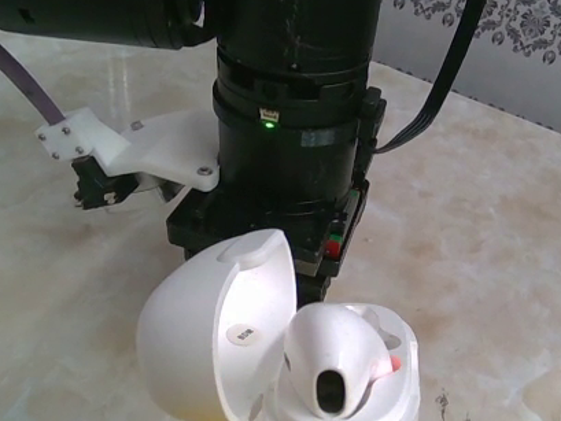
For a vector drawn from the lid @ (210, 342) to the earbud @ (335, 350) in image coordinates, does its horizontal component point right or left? Right
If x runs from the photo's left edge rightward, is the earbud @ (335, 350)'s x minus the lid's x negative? No
